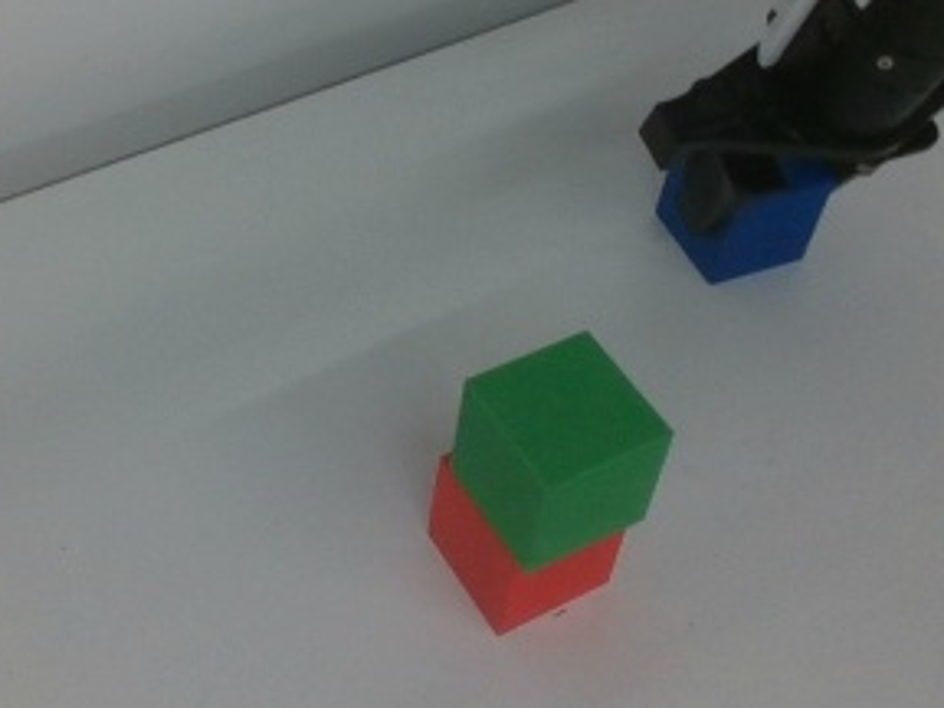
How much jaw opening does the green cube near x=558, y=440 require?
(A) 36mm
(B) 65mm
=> B
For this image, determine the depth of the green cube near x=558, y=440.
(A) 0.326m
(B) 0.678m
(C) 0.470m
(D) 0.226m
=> C
